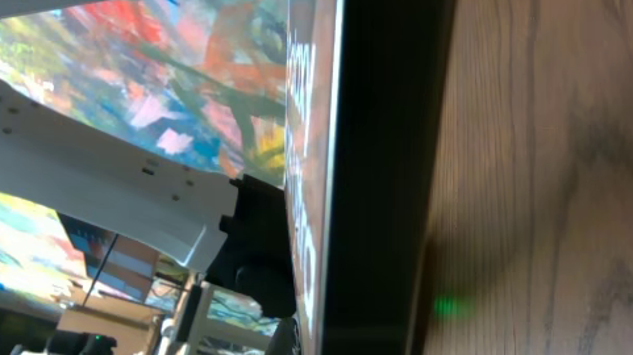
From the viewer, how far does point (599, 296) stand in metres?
0.213

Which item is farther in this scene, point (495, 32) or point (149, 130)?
point (149, 130)

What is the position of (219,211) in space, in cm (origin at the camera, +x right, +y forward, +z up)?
(-7.0, 30.5, -2.4)

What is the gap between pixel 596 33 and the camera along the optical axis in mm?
281

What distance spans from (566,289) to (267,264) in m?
0.188

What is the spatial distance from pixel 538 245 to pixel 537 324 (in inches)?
1.86

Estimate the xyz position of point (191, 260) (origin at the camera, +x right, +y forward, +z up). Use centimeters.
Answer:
(-8.8, 29.5, -5.9)

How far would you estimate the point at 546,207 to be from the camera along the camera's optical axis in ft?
0.871

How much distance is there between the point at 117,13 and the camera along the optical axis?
0.903m

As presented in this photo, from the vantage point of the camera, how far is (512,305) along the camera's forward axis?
0.261 meters

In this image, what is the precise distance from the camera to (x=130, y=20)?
91.1 centimetres

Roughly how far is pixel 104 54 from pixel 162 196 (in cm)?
89.0

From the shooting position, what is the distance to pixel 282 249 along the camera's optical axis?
0.314m

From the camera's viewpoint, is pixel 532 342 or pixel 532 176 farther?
pixel 532 176

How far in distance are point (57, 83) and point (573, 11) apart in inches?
47.72

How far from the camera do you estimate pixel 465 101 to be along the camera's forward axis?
0.398 metres

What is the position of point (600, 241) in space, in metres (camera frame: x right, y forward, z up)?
(0.147, 0.223, -0.033)

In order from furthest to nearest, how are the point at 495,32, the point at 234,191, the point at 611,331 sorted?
the point at 495,32
the point at 234,191
the point at 611,331

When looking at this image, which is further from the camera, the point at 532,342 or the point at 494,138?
the point at 494,138

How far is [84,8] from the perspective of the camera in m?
0.904

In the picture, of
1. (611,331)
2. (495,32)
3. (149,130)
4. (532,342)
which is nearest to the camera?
(611,331)

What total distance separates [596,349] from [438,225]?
16.8 cm

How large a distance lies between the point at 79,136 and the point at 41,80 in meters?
1.065
